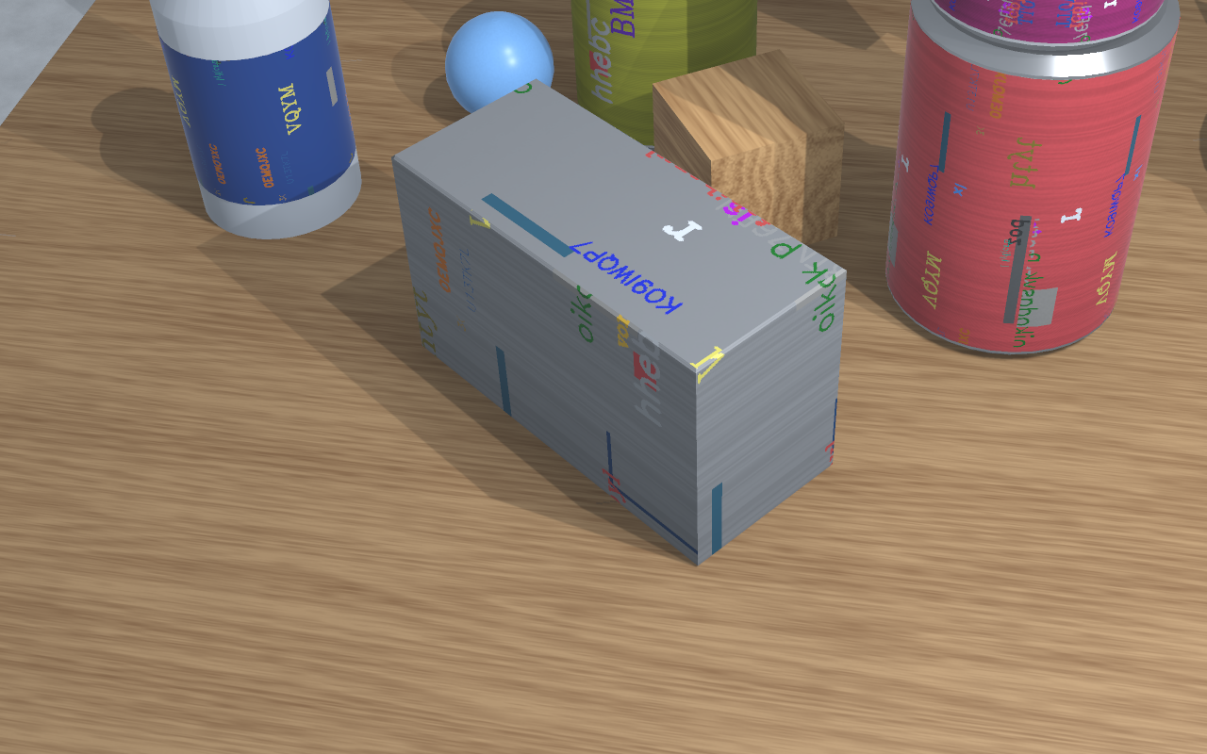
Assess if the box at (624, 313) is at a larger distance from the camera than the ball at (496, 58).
no
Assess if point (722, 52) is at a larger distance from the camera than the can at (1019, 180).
yes
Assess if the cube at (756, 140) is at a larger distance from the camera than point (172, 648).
yes
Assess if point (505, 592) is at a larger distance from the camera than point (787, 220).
no
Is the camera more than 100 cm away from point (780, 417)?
no
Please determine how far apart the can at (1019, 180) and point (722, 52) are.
about 14.4 cm
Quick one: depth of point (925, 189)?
about 49.7 cm
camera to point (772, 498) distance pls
about 47.9 cm
